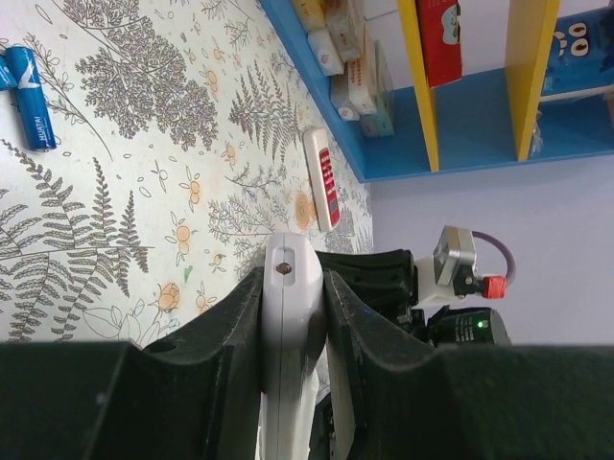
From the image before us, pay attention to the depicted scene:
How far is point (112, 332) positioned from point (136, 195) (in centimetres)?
7.8

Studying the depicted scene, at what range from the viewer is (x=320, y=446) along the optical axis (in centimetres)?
44.7

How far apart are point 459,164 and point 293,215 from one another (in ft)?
1.187

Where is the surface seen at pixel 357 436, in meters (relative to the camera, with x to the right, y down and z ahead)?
(0.011, 0.037, 0.069)

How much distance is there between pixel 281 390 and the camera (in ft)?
0.401

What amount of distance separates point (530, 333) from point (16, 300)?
0.803 m

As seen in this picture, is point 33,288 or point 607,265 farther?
point 607,265

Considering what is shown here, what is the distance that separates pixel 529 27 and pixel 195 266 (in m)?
0.471

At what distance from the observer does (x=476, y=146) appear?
2.083 feet

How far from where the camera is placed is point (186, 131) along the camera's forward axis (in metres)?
0.267

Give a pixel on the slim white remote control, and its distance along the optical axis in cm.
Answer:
(289, 335), 11.1 cm

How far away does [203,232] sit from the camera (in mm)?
278

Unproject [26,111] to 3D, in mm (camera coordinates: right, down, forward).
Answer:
(-118, -53, 161)

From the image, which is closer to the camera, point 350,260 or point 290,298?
point 290,298

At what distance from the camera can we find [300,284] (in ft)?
0.382

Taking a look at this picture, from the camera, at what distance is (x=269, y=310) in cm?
11.2

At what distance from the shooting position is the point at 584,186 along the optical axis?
68.5 cm

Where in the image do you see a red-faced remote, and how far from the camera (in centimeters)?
(321, 180), 47.5 centimeters

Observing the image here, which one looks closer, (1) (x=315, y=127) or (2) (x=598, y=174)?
(1) (x=315, y=127)
